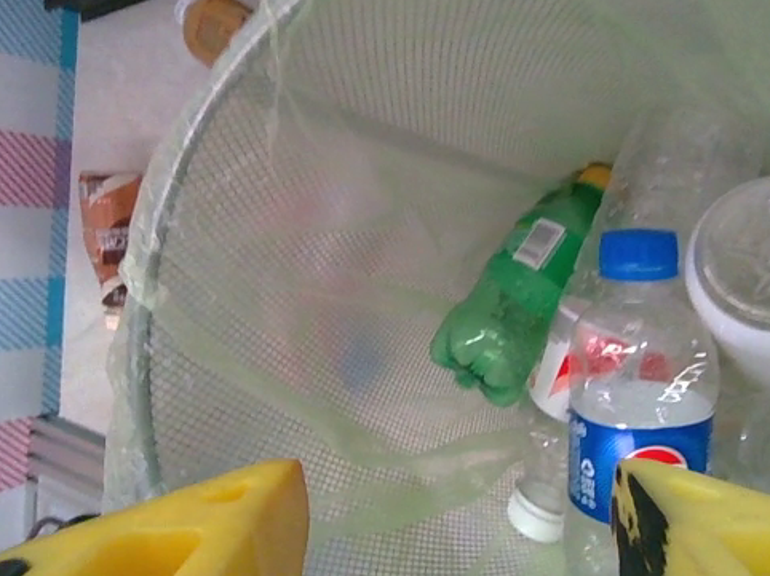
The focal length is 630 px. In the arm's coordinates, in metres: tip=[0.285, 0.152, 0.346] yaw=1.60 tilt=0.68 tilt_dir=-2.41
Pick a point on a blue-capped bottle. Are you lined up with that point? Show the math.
Blue-capped bottle: pixel (639, 406)
Going straight down, the gripper lands at: (656, 362)
Offset right in the image ≈ -0.005 m
Offset up in the image ≈ -0.016 m
Image right, in the arm's axes = (cos(yaw), sin(yaw)) = (cos(1.60), sin(1.60)) = (-0.029, 1.000)
Image up, in the arm's axes = (-sin(yaw), cos(yaw)) = (-1.000, -0.029)
Move = offset right * image right + offset up * image up = -0.005 * (-0.029, 1.000) + (-0.016) * (-1.000, -0.029) = (0.016, -0.005) m
Goal = tip + move = (0.285, 0.152) + (0.016, -0.005) = (0.301, 0.147) m
Length of the move = sqrt(0.016^2 + (-0.005)^2) = 0.017 m
Lined up (within 0.02 m)? 0.017 < 0.02, so yes
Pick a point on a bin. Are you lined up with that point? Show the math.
Bin: pixel (158, 303)
Going straight down, the gripper lands at: (656, 362)
Offset right in the image ≈ -0.148 m
Offset up in the image ≈ 0.026 m
Image right, in the arm's axes = (cos(yaw), sin(yaw)) = (cos(1.60), sin(1.60)) = (-0.029, 1.000)
Image up, in the arm's axes = (-sin(yaw), cos(yaw)) = (-1.000, -0.029)
Move = offset right * image right + offset up * image up = -0.148 * (-0.029, 1.000) + 0.026 * (-1.000, -0.029) = (-0.022, -0.149) m
Goal = tip + move = (0.285, 0.152) + (-0.022, -0.149) = (0.263, 0.003) m
Length of the move = sqrt((-0.022)^2 + (-0.149)^2) = 0.151 m
Lined up (within 0.02 m)? 0.151 >= 0.02, so no
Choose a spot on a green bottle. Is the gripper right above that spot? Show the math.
Green bottle: pixel (504, 303)
Going straight down, the gripper lands at: (656, 362)
Offset right in the image ≈ -0.096 m
Offset up in the image ≈ 0.020 m
Image right, in the arm's axes = (cos(yaw), sin(yaw)) = (cos(1.60), sin(1.60)) = (-0.029, 1.000)
Image up, in the arm's axes = (-sin(yaw), cos(yaw)) = (-1.000, -0.029)
Move = offset right * image right + offset up * image up = -0.096 * (-0.029, 1.000) + 0.020 * (-1.000, -0.029) = (-0.017, -0.097) m
Goal = tip + move = (0.285, 0.152) + (-0.017, -0.097) = (0.268, 0.055) m
Length of the move = sqrt((-0.017)^2 + (-0.097)^2) = 0.098 m
Lined up (within 0.02 m)? 0.098 >= 0.02, so no
